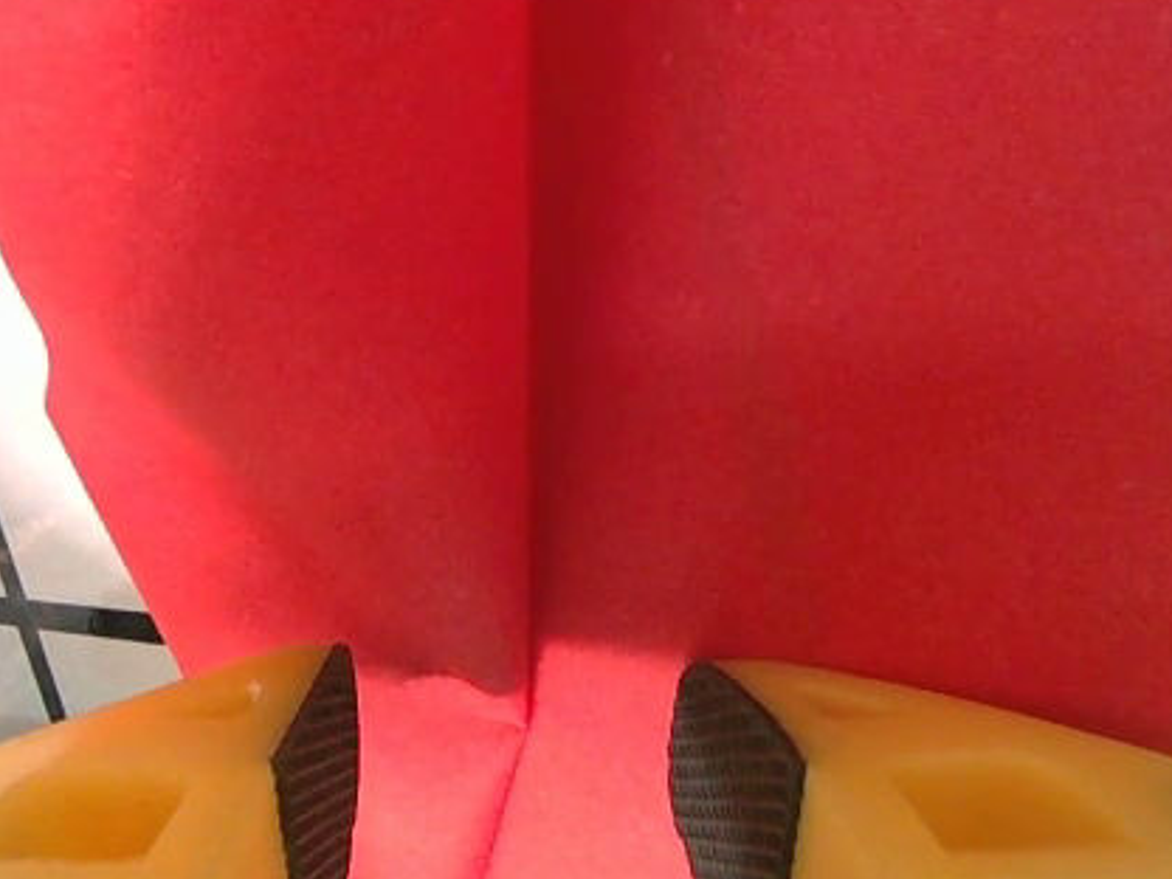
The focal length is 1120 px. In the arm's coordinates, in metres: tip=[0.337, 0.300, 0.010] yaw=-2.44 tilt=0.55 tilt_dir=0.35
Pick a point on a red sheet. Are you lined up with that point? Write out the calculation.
Red sheet: at (705, 280)
Where the gripper would land: (563, 668)
Error right in the image ≈ 0.013 m
Error up in the image ≈ 0.037 m
Image right, in the arm's axes = (cos(yaw), sin(yaw)) = (cos(-2.44), sin(-2.44)) = (-0.764, -0.645)
Image up, in the arm's axes = (-sin(yaw), cos(yaw)) = (0.645, -0.764)
Move = error right × image right + error up × image up = 0.013 × (-0.764, -0.645) + 0.037 × (0.645, -0.764) = (0.014, -0.037) m
Goal = tip + move = (0.337, 0.300) + (0.014, -0.037) = (0.351, 0.263) m
Length of the move = √(0.014² + (-0.037)²) = 0.040 m
Lined up (within 0.02 m)? 0.040 ≥ 0.02, so no
